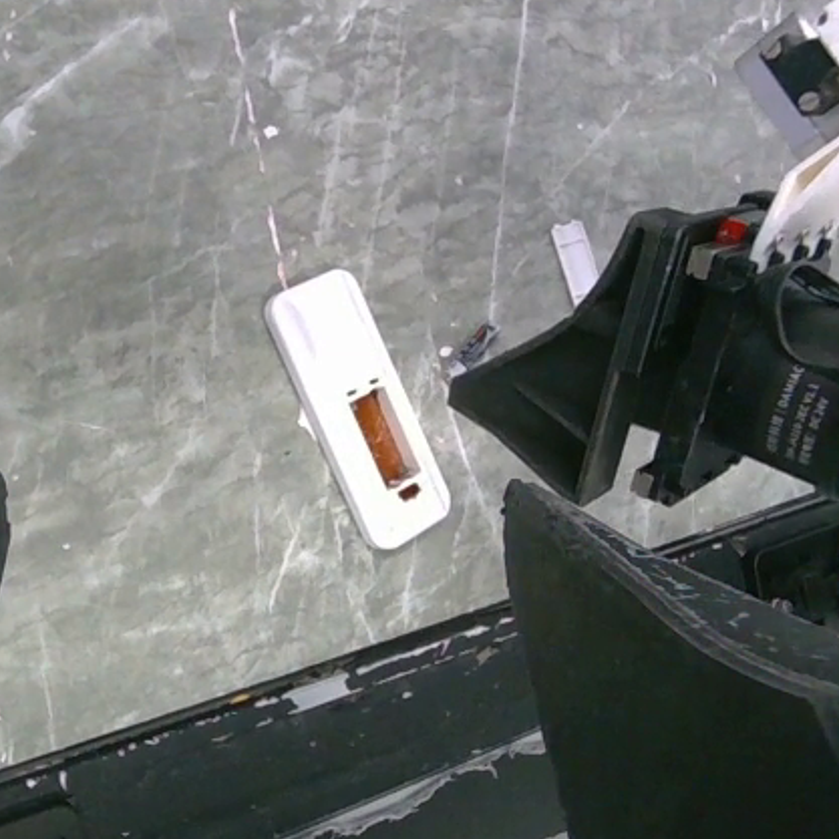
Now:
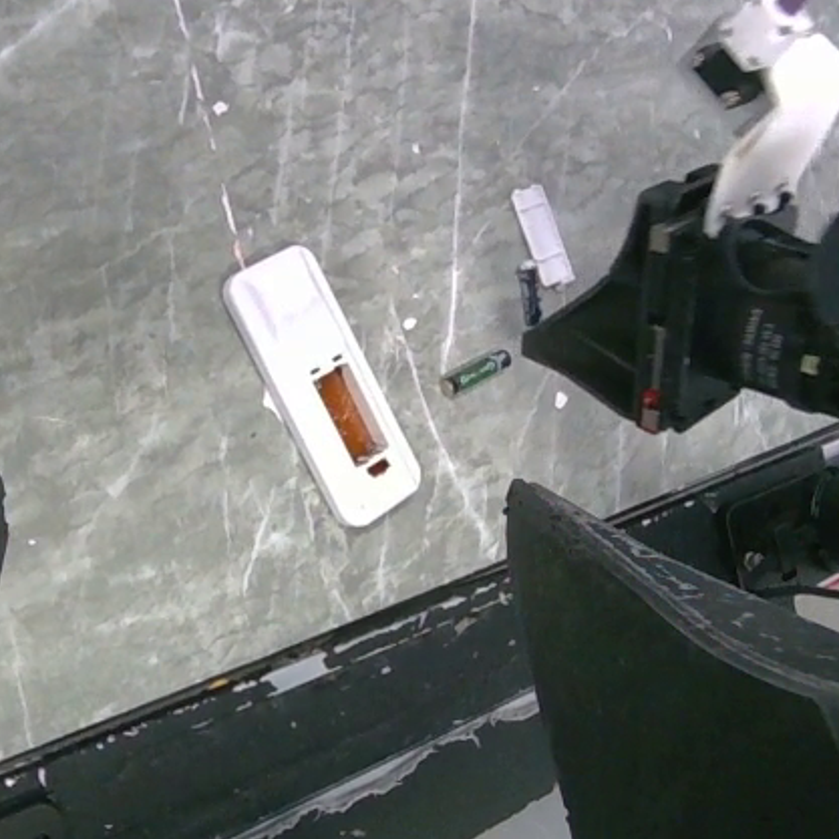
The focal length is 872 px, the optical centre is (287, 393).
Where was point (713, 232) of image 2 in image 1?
[760, 264]
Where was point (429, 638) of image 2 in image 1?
[451, 666]
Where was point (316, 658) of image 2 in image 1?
[338, 679]
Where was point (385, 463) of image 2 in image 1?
[416, 488]
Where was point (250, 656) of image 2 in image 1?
[273, 673]
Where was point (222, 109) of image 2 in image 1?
[272, 133]
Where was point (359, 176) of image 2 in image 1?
[402, 204]
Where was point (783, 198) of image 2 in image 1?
[822, 244]
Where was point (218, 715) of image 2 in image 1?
[238, 729]
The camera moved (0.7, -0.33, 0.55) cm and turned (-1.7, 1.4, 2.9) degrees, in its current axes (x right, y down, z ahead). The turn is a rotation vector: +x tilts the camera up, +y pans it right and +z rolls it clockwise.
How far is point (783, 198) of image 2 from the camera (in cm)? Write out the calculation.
Same point in image 1: (822, 244)
Lens distortion: small
Without the rotation = (822, 244) rotated by (1.7, -1.4, -2.9) degrees = (787, 193)
Shift in y = 193 - 198 = -5 px, too small to triangulate
Estimated depth ≈ 33.3 cm
